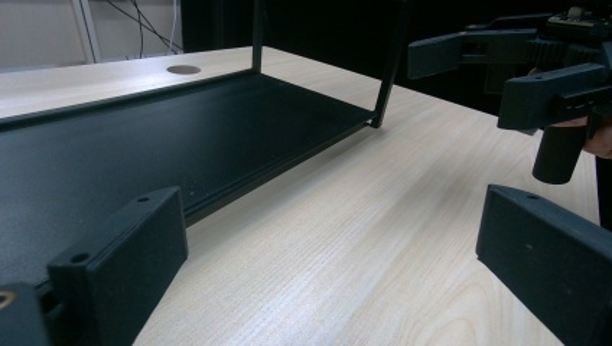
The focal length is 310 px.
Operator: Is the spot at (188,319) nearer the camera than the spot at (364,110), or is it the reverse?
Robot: The spot at (188,319).
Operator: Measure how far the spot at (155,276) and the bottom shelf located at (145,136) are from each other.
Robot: 8.7 inches.
